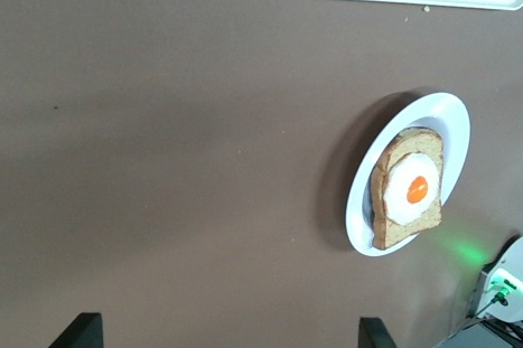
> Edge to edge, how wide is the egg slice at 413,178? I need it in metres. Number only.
0.088
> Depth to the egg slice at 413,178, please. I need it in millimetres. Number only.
519
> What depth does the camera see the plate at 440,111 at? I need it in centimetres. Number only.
51.7
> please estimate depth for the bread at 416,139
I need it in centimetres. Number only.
51.6
